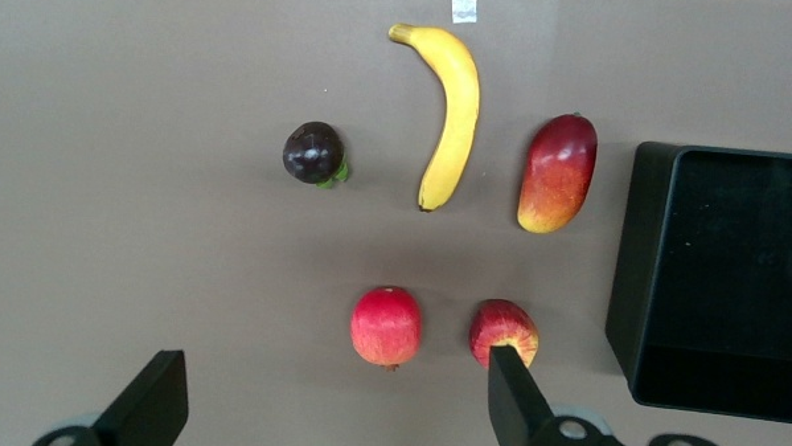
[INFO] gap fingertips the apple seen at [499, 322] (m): 0.390
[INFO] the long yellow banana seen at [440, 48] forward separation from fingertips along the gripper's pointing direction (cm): 33.8
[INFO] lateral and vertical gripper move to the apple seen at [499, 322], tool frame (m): right: 0.137; down: 0.126
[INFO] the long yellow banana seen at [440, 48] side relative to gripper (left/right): right
